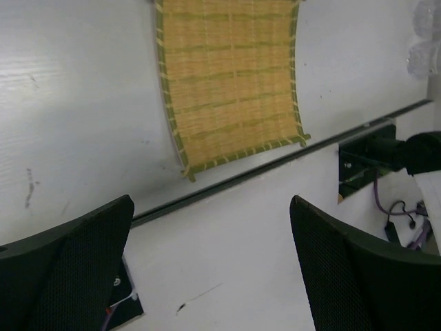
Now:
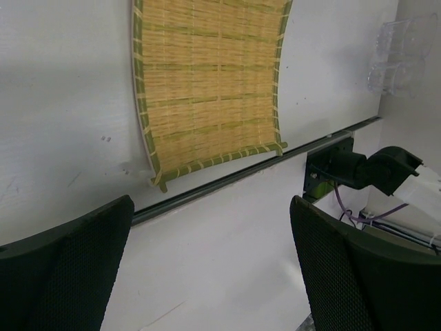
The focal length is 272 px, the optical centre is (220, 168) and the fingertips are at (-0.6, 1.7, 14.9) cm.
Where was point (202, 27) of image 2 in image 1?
[215, 43]
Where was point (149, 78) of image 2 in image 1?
[174, 91]
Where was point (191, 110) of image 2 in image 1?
[213, 113]
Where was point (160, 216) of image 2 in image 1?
[193, 204]
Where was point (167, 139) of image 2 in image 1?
[193, 139]
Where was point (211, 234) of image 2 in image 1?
[243, 221]
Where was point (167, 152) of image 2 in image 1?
[194, 149]
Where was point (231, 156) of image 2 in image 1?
[255, 150]
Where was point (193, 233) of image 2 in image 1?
[224, 219]
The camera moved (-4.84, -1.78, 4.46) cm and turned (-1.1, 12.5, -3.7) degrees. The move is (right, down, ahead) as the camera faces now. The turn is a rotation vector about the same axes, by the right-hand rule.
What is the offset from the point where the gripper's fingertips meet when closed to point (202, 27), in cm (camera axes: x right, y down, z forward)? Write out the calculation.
In image 1: (215, 43)
Lens distortion: small
Corrected for the turn = (215, 43) rotated by (1.1, -12.5, 3.7) degrees = (163, 31)
Parallax in x = 163 - 202 = -39 px
Pixels from centre = 163 - 220 = -57 px
Depth = (focal length * move right - pixels from centre * move ahead) / parallax = (272 * (-4.84) - (-57) * 4.46) / (-39) = (-1316.48 - (-254.22)) / (-39) = -1062.26 / (-39) = 27.2 cm
Right of the camera = (x - centre x) * depth / focal length = (202 - 220) * 27.2 / 272 = -1.8 cm
Down from the camera = (y - centre y) * depth / focal length = (27 - 168) * 27.2 / 272 = -14.1 cm
From the fingertips = (right, down, depth) - fingertips = (-1.8, -14.1, 27.2) - (-0.6, 1.7, 14.9) = (-1.2, -15.8, 12.3) cm
Between the fingers? no
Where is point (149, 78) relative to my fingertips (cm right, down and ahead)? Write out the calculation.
In image 1: (174, 91)
Lens distortion: small
Corrected for the turn = (174, 91) rotated by (1.1, -12.5, 3.7) degrees = (115, 75)
Parallax in x = 115 - 149 = -34 px
Pixels from centre = 115 - 220 = -105 px
Depth = (focal length * move right - pixels from centre * move ahead) / parallax = (272 * (-4.84) - (-105) * 4.46) / (-34) = (-1316.48 - (-468.3)) / (-34) = -848.18 / (-34) = 24.9 cm
Right of the camera = (x - centre x) * depth / focal length = (149 - 220) * 24.9 / 272 = -6.5 cm
Down from the camera = (y - centre y) * depth / focal length = (78 - 168) * 24.9 / 272 = -8.2 cm
From the fingertips = (right, down, depth) - fingertips = (-6.5, -8.2, 24.9) - (-0.6, 1.7, 14.9) = (-5.9, -9.9, 10.0) cm
Between the fingers? no
